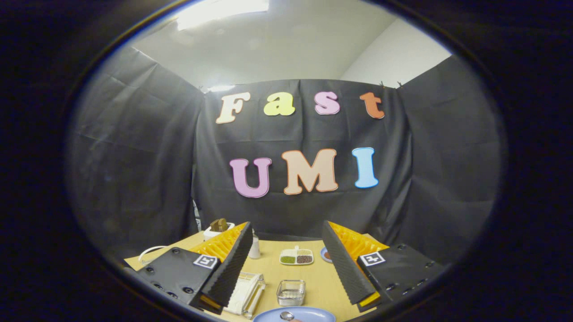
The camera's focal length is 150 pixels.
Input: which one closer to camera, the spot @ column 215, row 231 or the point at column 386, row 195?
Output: The spot @ column 215, row 231
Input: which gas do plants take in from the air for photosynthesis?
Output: Plants take in carbon dioxide for photosynthesis.
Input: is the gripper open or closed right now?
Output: Open
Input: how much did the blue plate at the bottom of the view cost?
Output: Can't tell from a photo
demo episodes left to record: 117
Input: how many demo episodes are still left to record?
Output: There are 117 demo episodes left to record.
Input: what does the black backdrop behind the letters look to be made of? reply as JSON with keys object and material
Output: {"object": "black backdrop", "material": "fabric"}
